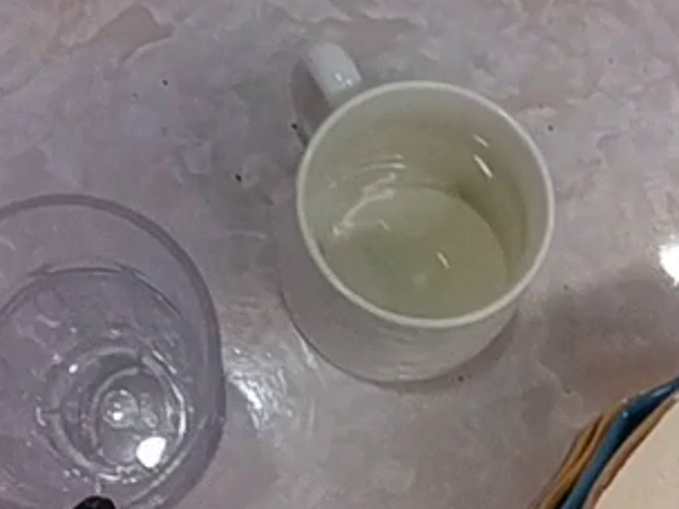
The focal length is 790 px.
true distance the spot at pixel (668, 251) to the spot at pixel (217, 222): 8.3 in
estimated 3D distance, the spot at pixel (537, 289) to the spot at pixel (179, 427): 6.5 in
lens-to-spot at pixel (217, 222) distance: 13.6 in
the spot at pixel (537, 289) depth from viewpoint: 13.6 in
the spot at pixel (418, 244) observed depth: 13.5 in
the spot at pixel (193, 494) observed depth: 12.2 in
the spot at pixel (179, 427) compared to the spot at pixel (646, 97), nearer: The spot at pixel (179, 427)
